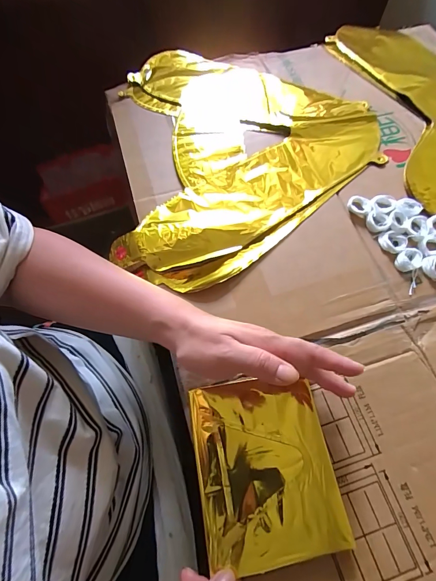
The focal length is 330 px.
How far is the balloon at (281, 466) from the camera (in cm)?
29.6
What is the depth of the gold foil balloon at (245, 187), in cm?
44.4
